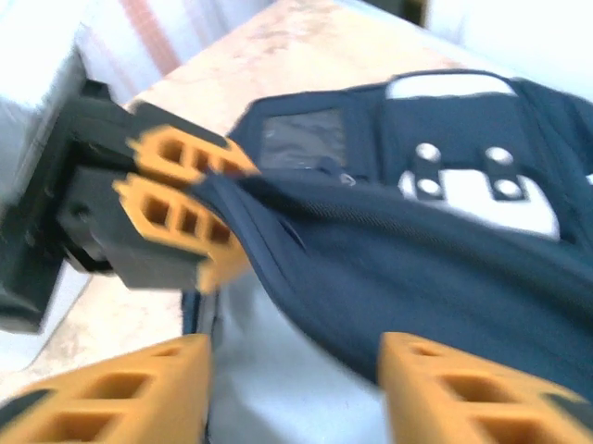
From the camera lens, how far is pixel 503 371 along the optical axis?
71 mm

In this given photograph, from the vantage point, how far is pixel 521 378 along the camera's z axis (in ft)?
0.22

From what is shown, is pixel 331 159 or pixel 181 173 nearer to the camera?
pixel 181 173

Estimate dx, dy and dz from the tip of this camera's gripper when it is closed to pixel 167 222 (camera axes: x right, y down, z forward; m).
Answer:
(-0.047, -0.035, 0.033)

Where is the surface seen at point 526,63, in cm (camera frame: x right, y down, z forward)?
(28.8, -19.9, 45.2)

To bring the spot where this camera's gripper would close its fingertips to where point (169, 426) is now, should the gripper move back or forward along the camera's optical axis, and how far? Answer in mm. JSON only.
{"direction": "back", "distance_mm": 26}

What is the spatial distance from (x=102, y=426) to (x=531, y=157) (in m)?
0.32

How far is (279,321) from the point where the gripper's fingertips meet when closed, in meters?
0.16

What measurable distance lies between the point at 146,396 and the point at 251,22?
0.61m

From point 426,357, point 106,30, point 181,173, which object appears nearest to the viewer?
point 426,357

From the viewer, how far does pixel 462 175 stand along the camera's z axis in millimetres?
284

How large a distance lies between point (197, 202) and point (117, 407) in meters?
0.08

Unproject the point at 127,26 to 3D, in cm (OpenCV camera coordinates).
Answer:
(-23.1, -26.3, 48.3)

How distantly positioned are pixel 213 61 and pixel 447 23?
0.34 metres

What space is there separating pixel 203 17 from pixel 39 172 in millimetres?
516

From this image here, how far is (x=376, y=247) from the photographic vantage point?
0.12 m

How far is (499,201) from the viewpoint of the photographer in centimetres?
26.7

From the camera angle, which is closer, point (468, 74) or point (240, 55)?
point (468, 74)

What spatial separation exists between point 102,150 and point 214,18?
0.52 metres

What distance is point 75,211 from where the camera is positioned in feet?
0.38

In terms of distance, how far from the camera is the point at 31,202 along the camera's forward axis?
0.12 meters

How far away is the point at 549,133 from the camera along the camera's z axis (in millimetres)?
294

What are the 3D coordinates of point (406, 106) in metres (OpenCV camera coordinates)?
(0.096, -0.101, 0.320)

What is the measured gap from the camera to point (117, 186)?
0.392 feet

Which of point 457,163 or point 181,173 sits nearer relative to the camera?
point 181,173

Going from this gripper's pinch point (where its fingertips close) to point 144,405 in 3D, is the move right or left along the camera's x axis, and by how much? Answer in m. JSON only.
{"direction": "left", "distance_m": 0.027}

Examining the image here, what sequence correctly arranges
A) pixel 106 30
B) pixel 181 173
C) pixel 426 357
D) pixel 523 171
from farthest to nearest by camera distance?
pixel 106 30, pixel 523 171, pixel 181 173, pixel 426 357
